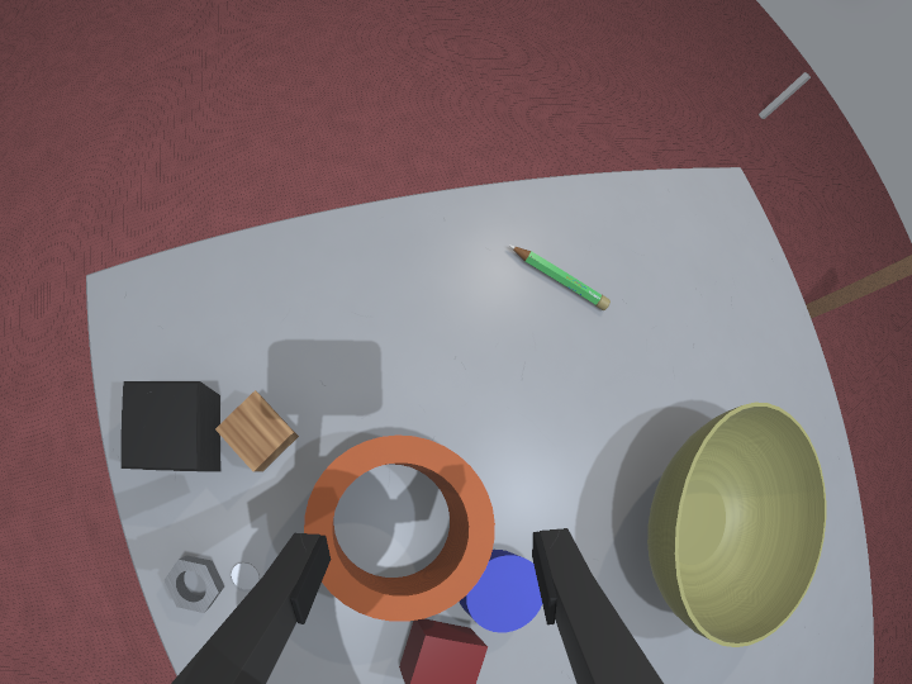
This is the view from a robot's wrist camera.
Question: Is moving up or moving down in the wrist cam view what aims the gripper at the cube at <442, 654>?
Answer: down

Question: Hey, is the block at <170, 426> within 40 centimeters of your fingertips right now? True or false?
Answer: True

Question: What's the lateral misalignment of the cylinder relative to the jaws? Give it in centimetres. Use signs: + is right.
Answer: 4

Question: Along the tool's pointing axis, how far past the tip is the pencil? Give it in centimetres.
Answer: 24

